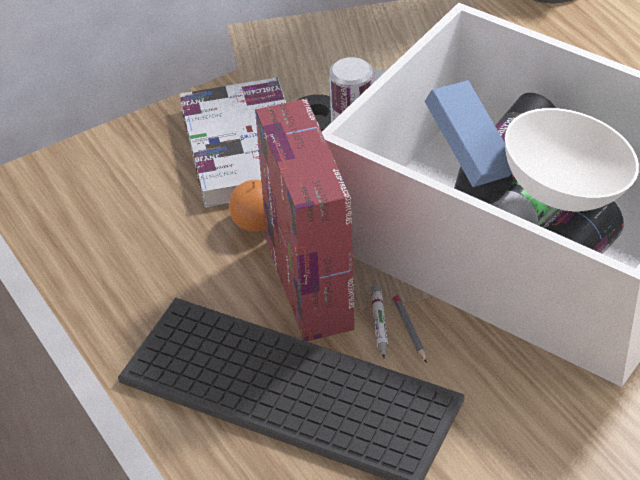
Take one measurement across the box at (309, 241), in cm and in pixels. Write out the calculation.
Physical span ≈ 26.8 cm
Opposite edges: (298, 100), (318, 338)
Span in the image = √((318 − 298)² + (338 − 100)²) = 239 px
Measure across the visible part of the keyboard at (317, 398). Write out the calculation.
Physical span ≈ 35.9 cm
Opposite edges: (145, 339), (442, 442)
Span in the image = √((442 − 145)² + (442 − 339)²) = 314 px
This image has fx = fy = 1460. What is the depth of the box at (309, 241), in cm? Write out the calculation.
Depth = focal length × physical span ÷ span in the image = 1460 × 26.8 ÷ 239 = 163.7 cm
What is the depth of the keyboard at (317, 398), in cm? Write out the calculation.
Depth = focal length × physical span ÷ span in the image = 1460 × 35.9 ÷ 314 = 166.9 cm
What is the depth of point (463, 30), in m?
1.82
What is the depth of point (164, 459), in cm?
154.1
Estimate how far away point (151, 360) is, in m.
1.62
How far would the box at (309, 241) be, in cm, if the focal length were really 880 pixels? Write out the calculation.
Depth = focal length × physical span ÷ span in the image = 880 × 26.8 ÷ 239 = 98.7 cm
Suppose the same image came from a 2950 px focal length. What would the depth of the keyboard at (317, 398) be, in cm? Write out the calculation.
Depth = focal length × physical span ÷ span in the image = 2950 × 35.9 ÷ 314 = 337.3 cm
